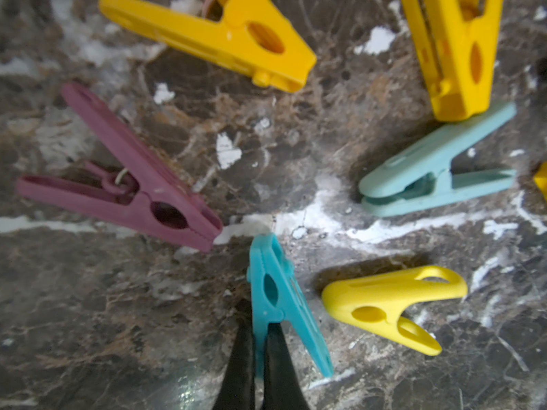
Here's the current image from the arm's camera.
The range from the camera to the purple peg at (131, 185) is 0.067 meters.
Along the camera's viewing axis, the teal clothespin at (272, 284) is 0.082 meters out.
As the crow flies, the teal clothespin at (272, 284) to pixel (424, 255) is 0.074 meters.
Pixel (53, 385) sits 0.081 meters from the camera.
